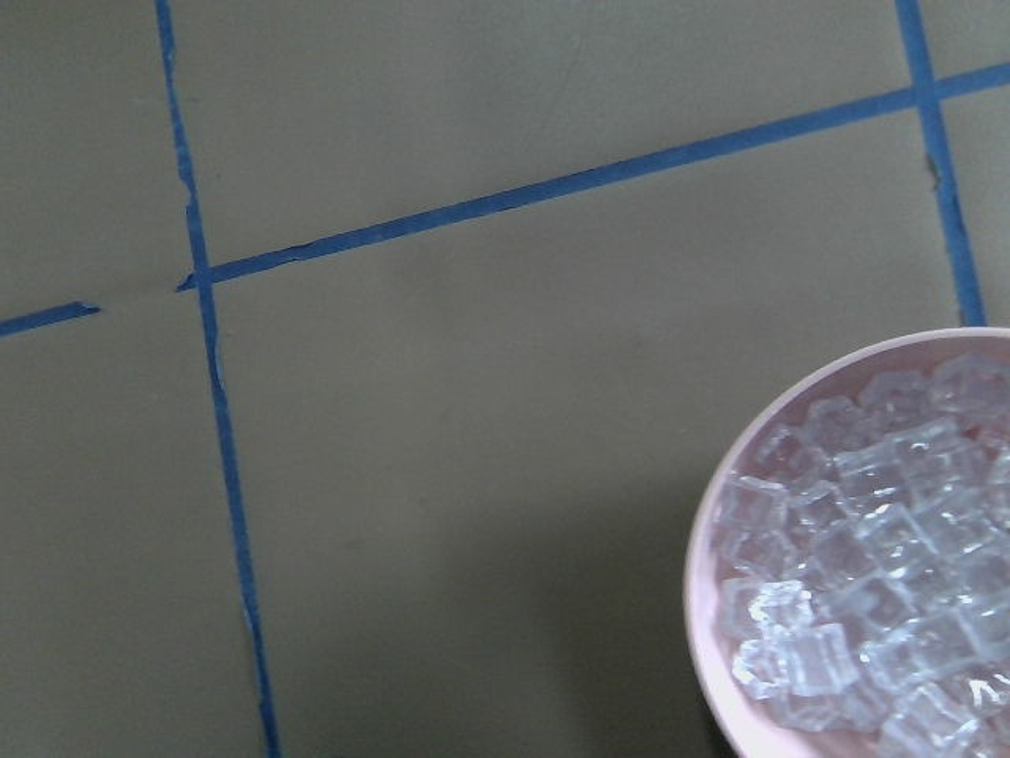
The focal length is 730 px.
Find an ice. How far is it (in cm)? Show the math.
Position in the image: (751, 501)
Edge pixels: (749, 529), (758, 479)
Apparent size = sqrt((758 - 749)^2 + (529 - 479)^2) = 51 px
Real size: about 2.2 cm
Distance = focal length * real size / apparent size = 730 * 2.2 / 51 = 31.5 cm
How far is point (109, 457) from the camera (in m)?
0.454
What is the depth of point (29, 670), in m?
0.466
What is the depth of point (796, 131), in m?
0.369
